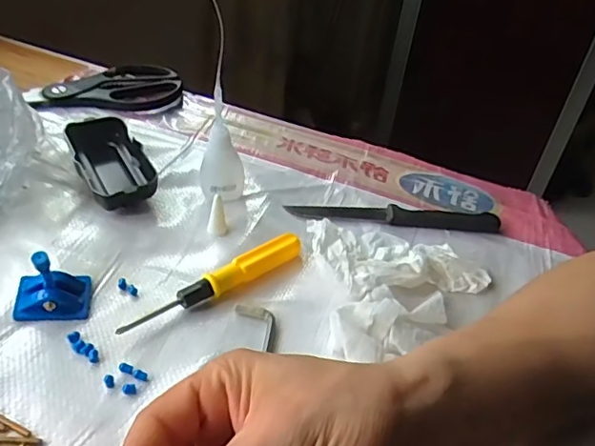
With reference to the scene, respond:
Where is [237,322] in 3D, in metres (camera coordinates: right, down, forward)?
(-0.039, 0.065, 0.368)

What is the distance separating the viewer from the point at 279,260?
1.339 ft

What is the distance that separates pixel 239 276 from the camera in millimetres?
389

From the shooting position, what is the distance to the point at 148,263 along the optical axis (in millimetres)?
405

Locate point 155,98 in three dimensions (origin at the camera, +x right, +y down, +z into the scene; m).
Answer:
(-0.147, -0.129, 0.582)

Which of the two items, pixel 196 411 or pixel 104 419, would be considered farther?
pixel 104 419

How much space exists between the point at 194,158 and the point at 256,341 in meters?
0.22

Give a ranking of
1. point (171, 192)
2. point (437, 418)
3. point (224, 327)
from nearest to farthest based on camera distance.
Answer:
point (437, 418) < point (224, 327) < point (171, 192)

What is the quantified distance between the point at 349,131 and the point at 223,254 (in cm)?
207.8

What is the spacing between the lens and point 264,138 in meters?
0.55

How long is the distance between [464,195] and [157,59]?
1.61m

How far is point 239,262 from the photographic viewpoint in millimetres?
392

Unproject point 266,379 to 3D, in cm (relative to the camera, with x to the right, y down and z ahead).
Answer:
(-1.3, 6.4, 22.7)

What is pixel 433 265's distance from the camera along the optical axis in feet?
1.35

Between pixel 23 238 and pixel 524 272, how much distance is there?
1.255 ft

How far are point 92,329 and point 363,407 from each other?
20.8cm

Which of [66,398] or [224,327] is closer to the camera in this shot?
[66,398]

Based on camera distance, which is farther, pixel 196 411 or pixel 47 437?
pixel 47 437

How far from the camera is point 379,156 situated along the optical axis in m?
0.55

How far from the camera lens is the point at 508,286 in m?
0.43

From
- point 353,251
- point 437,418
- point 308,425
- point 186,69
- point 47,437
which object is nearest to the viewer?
point 308,425

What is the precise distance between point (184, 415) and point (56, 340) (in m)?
0.16

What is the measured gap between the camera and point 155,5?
1705 millimetres
